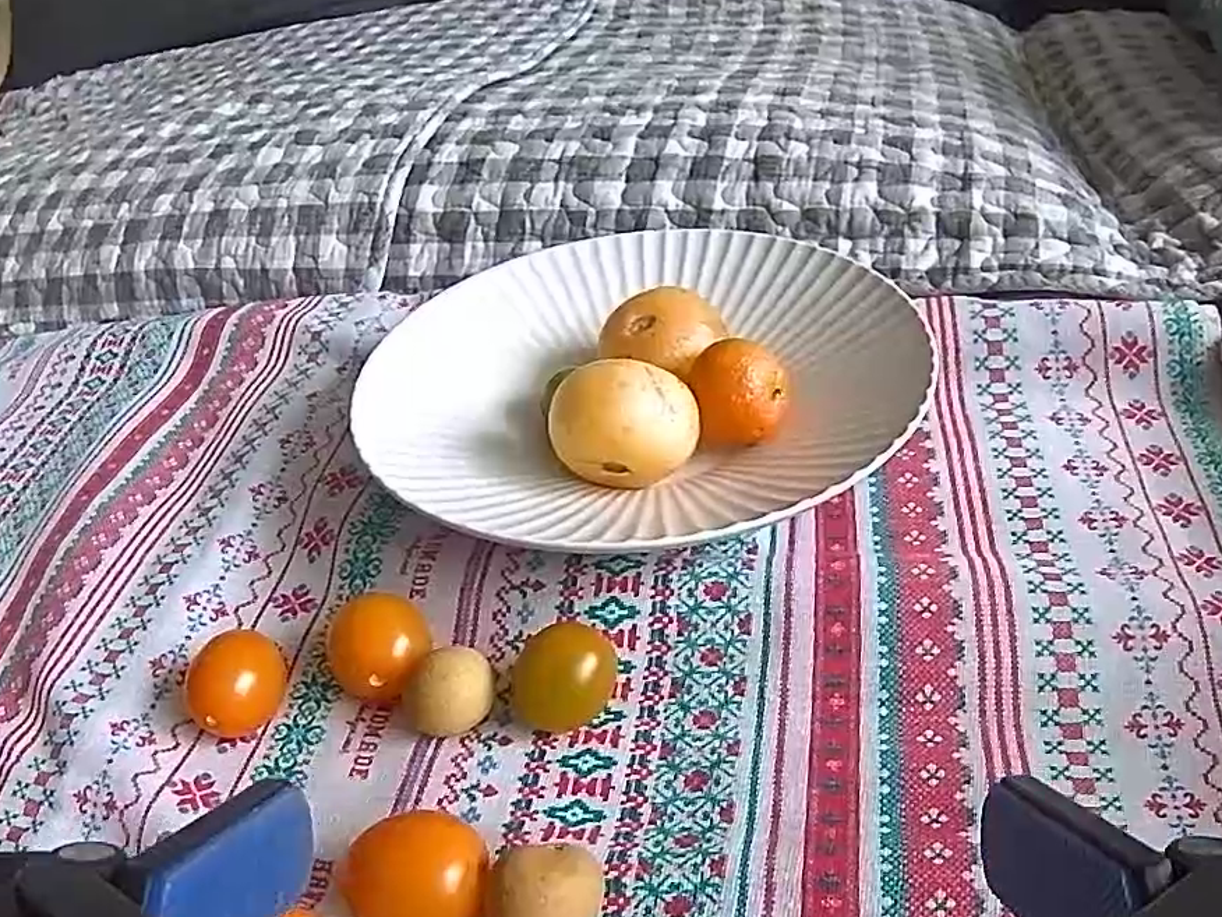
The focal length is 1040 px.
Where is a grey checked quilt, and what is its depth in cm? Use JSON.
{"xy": [410, 147], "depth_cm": 51.3}
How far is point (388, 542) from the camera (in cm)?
35.5
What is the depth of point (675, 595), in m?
0.318
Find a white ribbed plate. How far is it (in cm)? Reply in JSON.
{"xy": [448, 425], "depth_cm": 37.9}
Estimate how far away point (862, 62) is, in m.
0.621
